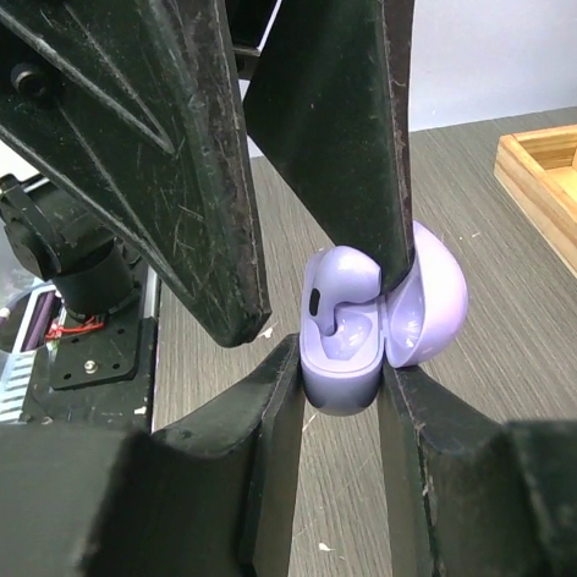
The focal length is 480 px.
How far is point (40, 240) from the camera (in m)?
0.353
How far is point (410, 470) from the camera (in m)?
0.064
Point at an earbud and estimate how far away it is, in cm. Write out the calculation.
Pixel: (347, 276)
Edge pixels: (309, 310), (370, 259)
Span in the image = √((370 − 309)² + (310 − 259)²) = 80 px
True span ≈ 2.0 cm
Depth = focal length × true span / span in the image = 480 × 2.0 / 80 = 12.0 cm
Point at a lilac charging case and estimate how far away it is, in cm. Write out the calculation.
Pixel: (407, 327)
Edge pixels: (300, 344), (466, 291)
Span in the image = √((466 − 300)² + (344 − 291)²) = 174 px
True span ≈ 4.2 cm
Depth = focal length × true span / span in the image = 480 × 4.2 / 174 = 11.6 cm
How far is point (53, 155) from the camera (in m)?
0.099
